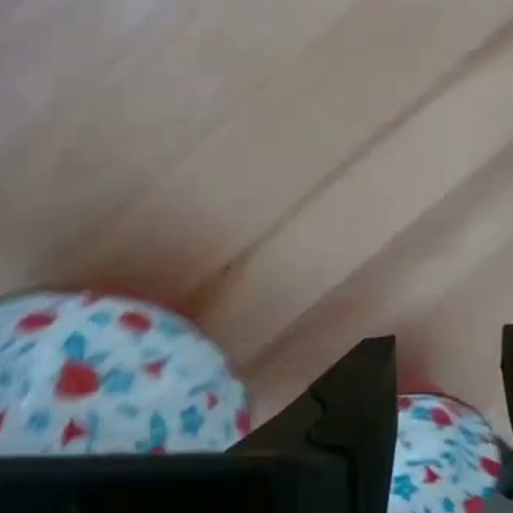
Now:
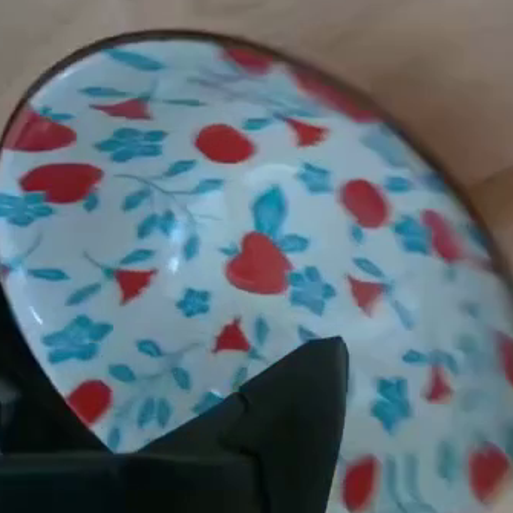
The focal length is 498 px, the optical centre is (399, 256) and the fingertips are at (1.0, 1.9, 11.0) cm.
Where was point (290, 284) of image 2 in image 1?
[102, 383]
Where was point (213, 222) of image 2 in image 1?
[38, 365]
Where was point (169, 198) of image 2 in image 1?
[3, 363]
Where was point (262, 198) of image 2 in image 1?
[68, 340]
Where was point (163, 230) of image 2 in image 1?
[3, 384]
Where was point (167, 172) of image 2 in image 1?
[1, 349]
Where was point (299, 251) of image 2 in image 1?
[102, 362]
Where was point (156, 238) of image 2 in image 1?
[0, 390]
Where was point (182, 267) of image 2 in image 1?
[25, 402]
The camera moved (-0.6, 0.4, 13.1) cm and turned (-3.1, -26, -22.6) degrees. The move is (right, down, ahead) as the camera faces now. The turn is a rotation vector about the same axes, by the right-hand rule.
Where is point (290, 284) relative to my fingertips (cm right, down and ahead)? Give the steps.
Same point in image 1: (102, 383)
Lens distortion: too large to triangulate
Depth by eye ≈ 15.7 cm
Right of the camera = (x - centre x) × depth / focal length = (290 - 399) × 15.7 / 498 = -3.4 cm
Down from the camera = (y - centre y) × depth / focal length = (284 - 256) × 15.7 / 498 = 0.9 cm
Offset = (right, down, depth) - fingertips = (-3.4, 0.9, 15.7) - (1.0, 1.9, 11.0) = (-4.4, -1.0, 4.7) cm
Between the fingers? no
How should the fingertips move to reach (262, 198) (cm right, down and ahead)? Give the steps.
Same point in image 1: (68, 340)
Lens distortion: too large to triangulate
Depth by eye ≈ 14.6 cm
Right of the camera = (x - centre x) × depth / focal length = (262 - 399) × 14.6 / 498 = -4.0 cm
Down from the camera = (y - centre y) × depth / focal length = (198 - 256) × 14.6 / 498 = -1.7 cm
Offset = (right, down, depth) - fingertips = (-4.0, -1.7, 14.6) - (1.0, 1.9, 11.0) = (-5.0, -3.6, 3.6) cm
Between the fingers? no
